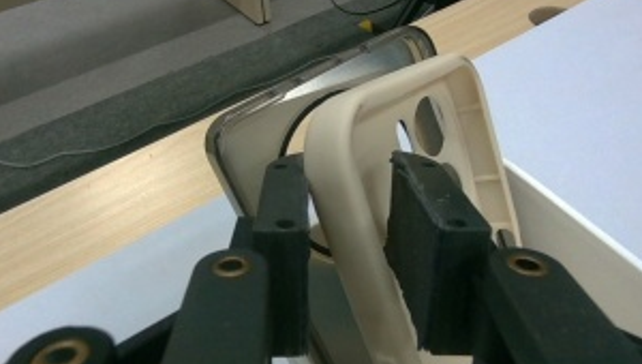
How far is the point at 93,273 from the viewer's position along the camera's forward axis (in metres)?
0.256

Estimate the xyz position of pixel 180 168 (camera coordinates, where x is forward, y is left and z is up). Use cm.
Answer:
(33.6, 10.2, 1.0)

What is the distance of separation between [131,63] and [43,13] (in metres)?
0.640

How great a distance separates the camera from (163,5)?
1.846 metres

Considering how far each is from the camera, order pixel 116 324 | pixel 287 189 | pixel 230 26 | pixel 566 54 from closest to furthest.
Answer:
pixel 287 189 → pixel 116 324 → pixel 566 54 → pixel 230 26

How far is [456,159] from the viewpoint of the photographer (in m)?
0.153

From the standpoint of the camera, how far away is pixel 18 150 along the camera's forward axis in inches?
51.84

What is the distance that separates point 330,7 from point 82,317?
1.698m

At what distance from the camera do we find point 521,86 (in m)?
0.343

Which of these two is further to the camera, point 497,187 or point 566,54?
point 566,54

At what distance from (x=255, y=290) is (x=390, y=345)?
42mm

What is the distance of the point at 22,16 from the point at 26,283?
80.64 inches

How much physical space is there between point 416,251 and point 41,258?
0.929 ft

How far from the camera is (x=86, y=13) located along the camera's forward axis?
6.033ft

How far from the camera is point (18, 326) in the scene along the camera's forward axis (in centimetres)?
23.7

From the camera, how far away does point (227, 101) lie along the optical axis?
55.44 inches

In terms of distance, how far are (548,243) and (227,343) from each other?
0.127 meters

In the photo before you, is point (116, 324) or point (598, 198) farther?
point (598, 198)

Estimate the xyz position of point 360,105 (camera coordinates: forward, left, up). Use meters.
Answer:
(0.100, -0.008, 0.016)

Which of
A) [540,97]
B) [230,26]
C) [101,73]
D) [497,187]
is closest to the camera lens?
[497,187]

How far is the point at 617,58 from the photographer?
0.362m

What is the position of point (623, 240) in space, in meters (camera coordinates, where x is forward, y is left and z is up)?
(0.252, -0.162, -0.031)

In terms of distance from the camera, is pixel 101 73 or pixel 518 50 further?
pixel 101 73
